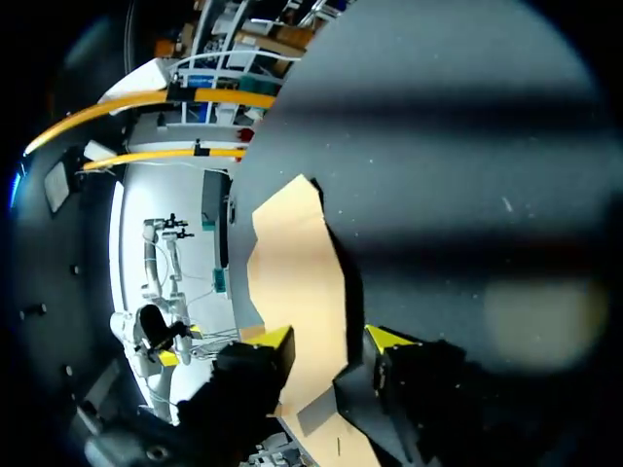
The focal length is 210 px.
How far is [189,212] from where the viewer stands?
2587 millimetres

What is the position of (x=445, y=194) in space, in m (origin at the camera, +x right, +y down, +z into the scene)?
(0.052, -0.024, 0.075)

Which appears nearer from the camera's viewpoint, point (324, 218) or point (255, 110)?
point (324, 218)

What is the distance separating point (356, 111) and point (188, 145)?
3614 millimetres

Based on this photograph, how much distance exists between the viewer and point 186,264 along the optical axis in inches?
99.33

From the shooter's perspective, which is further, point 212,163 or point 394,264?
point 212,163

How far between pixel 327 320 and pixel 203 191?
4.649ft

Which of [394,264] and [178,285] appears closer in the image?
[394,264]

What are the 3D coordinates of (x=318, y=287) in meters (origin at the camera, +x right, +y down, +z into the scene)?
(-0.005, 0.030, 0.159)

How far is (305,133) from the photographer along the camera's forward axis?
18.0 centimetres

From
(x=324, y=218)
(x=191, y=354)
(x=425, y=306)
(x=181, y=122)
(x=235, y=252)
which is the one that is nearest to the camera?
(x=425, y=306)

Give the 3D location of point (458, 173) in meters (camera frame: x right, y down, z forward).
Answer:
(0.056, -0.032, 0.069)

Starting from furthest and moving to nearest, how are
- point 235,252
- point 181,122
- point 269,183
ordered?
1. point 181,122
2. point 235,252
3. point 269,183

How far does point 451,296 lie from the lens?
7.5 cm

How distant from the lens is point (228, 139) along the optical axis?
2752mm

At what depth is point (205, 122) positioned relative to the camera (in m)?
2.367

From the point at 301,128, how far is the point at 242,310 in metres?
0.491

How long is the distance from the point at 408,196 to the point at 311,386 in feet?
0.690

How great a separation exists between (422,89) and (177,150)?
1.020m

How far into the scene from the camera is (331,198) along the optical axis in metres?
0.148

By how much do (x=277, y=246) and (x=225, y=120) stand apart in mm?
3415

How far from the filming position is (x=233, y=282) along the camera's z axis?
64.8 cm

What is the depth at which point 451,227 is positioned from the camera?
0.075 meters
